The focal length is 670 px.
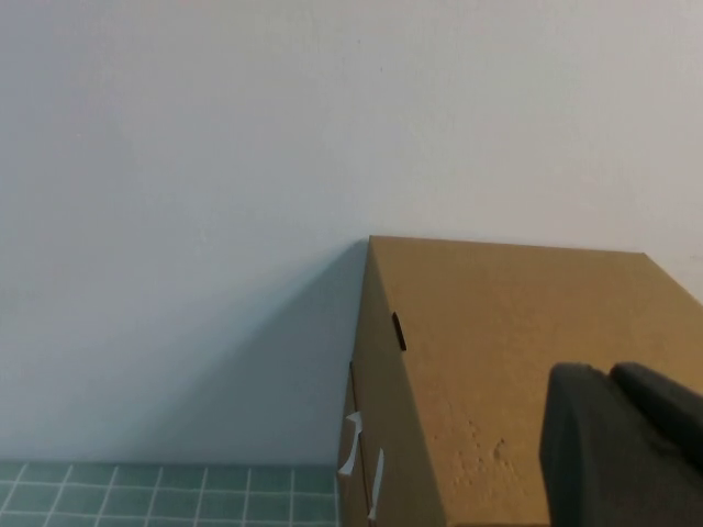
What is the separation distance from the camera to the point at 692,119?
0.590m

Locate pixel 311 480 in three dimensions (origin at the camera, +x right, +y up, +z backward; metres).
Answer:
(-0.039, -0.235, -0.749)

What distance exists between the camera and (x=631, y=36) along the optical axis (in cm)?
55.6

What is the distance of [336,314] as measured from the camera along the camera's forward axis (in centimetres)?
66.5

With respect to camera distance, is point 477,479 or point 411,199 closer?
point 477,479

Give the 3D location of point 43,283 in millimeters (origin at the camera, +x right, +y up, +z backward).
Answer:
(-283, -13, -629)

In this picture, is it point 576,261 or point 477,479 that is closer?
point 477,479

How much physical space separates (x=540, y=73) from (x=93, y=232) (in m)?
0.414

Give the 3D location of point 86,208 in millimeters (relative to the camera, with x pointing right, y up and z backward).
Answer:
(-230, 55, -595)

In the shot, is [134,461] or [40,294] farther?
[134,461]

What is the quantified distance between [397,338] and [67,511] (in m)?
0.424

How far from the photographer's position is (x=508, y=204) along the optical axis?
24.21 inches

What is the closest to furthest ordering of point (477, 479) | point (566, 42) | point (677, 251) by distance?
point (477, 479) < point (566, 42) < point (677, 251)

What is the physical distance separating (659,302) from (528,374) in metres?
0.190

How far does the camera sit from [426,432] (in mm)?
393

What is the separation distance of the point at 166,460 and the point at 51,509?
0.394ft

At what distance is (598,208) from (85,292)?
0.486 meters

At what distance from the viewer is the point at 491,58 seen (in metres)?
0.556

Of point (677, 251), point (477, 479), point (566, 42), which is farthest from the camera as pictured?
point (677, 251)

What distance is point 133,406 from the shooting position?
2.306ft

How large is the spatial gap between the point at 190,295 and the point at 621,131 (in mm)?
420

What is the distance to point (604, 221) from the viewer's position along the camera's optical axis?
2.060 feet

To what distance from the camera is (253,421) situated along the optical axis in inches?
28.24
